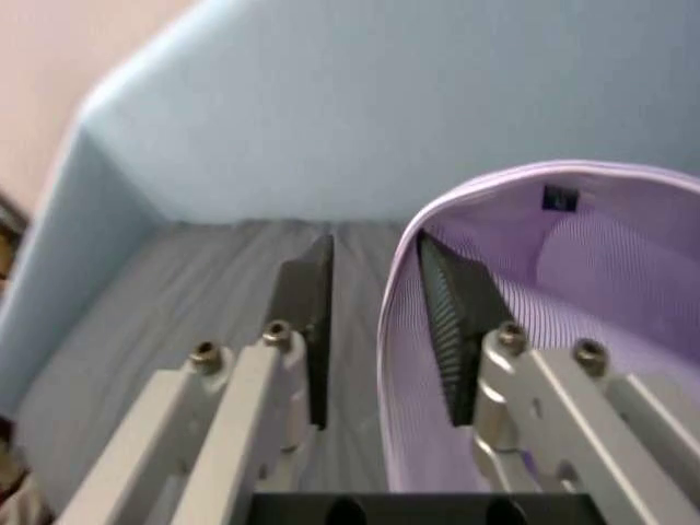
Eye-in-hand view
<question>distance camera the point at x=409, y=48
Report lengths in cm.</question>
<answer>46.6 centimetres</answer>
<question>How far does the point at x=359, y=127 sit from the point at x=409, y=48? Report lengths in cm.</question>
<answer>13.8 centimetres</answer>
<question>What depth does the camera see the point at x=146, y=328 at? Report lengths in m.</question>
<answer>0.743 metres</answer>
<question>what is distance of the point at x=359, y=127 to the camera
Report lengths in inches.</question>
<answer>22.8 inches</answer>
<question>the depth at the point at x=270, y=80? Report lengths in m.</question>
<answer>0.606 metres</answer>
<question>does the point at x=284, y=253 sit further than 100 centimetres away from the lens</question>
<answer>Nope</answer>
